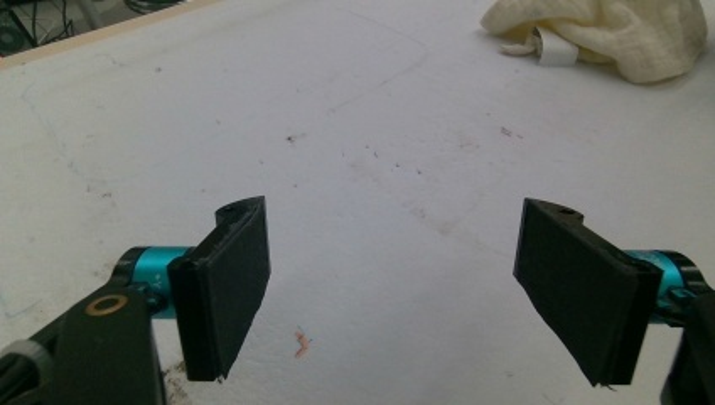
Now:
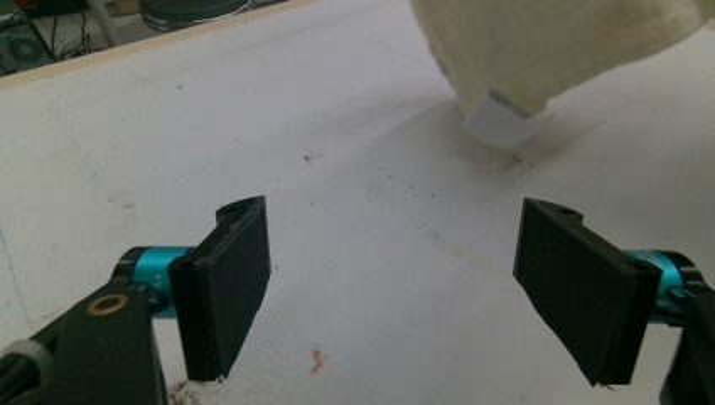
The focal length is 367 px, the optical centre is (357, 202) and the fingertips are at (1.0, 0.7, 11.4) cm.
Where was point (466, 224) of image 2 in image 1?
[453, 201]
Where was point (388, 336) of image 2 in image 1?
[373, 317]
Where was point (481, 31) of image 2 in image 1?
out of view
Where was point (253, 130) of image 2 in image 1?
[235, 112]
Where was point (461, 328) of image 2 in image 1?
[448, 306]
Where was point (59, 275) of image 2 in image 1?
[38, 268]
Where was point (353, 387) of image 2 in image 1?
[337, 369]
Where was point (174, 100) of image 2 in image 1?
[152, 84]
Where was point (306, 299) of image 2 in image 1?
[289, 283]
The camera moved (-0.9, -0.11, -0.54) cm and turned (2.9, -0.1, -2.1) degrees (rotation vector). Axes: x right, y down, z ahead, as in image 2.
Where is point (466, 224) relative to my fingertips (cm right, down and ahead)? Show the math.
Same point in image 1: (453, 201)
Lens distortion: small
With the camera's turn undone = (453, 201) rotated by (-2.9, 0.1, 2.1) degrees = (453, 223)
Parallax in x = 453 - 466 = -13 px
Pixels from centre = 453 - 357 = 96 px
Depth = (focal length · move right - pixels from centre · move ahead) / parallax = (367 · (-0.9) - 96 · (-0.54)) / (-13) = (-330.3 - (-51.84)) / (-13) = -278.46 / (-13) = 21.4 cm
Right of the camera = (x - centre x) · depth / focal length = (466 - 357) · 21.4 / 367 = 6.4 cm
Down from the camera = (y - centre y) · depth / focal length = (224 - 202) · 21.4 / 367 = 1.3 cm
Offset = (right, down, depth) - fingertips = (6.4, 1.3, 21.4) - (1.0, 0.7, 11.4) = (5.4, 0.6, 10.0) cm
Would closing now pinch that exact spot? no
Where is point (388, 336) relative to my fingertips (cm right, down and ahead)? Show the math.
Same point in image 1: (373, 317)
Lens distortion: small
With the camera's turn undone = (373, 317) rotated by (-2.9, 0.1, 2.1) degrees = (369, 338)
Parallax in x = 369 - 388 = -19 px
Pixels from centre = 369 - 357 = 12 px
Depth = (focal length · move right - pixels from centre · move ahead) / parallax = (367 · (-0.9) - 12 · (-0.54)) / (-19) = (-330.3 - (-6.48)) / (-19) = -323.82 / (-19) = 17.0 cm
Right of the camera = (x - centre x) · depth / focal length = (388 - 357) · 17.0 / 367 = 1.4 cm
Down from the camera = (y - centre y) · depth / focal length = (336 - 202) · 17.0 / 367 = 6.2 cm
Offset = (right, down, depth) - fingertips = (1.4, 6.2, 17.0) - (1.0, 0.7, 11.4) = (0.4, 5.5, 5.6) cm
Would closing now pinch that exact spot? no
